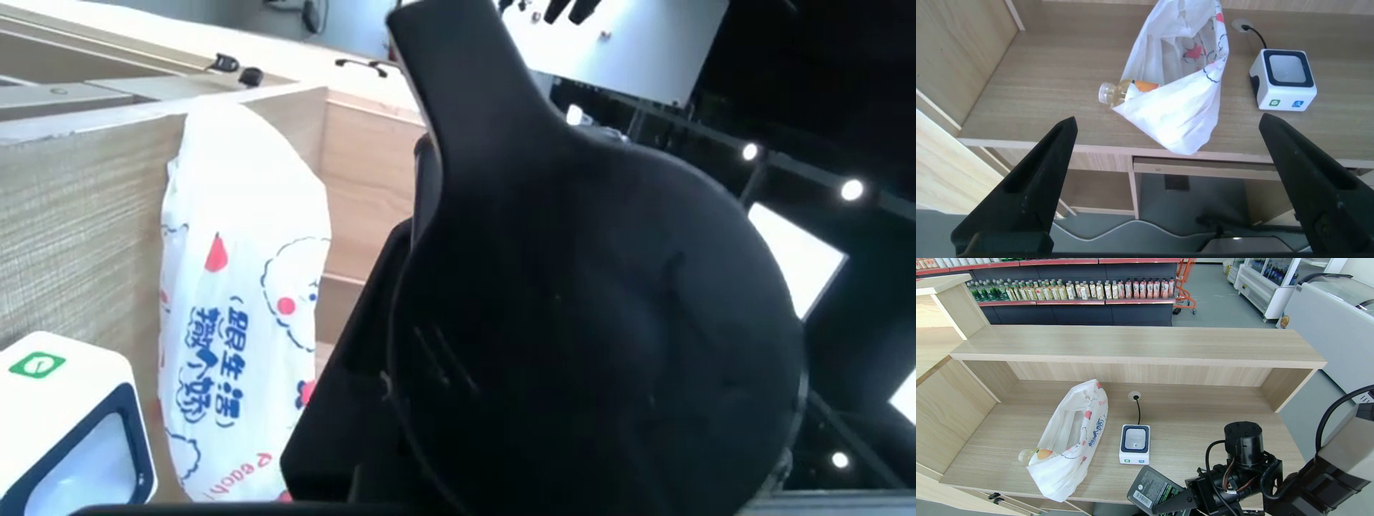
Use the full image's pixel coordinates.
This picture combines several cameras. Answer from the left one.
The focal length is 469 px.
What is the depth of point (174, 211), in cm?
32.7
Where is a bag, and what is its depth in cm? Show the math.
Position in the image: (245, 330)
Endpoints: (161, 300), (317, 304)
Apparent size = √((317 - 161)² + (304 - 300)²) = 156 px
True size ≈ 11.4 cm
Distance = focal length · true size / apparent size = 469 · 11.4 / 156 = 34.3 cm
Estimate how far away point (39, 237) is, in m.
0.244
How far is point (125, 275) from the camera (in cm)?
32.7
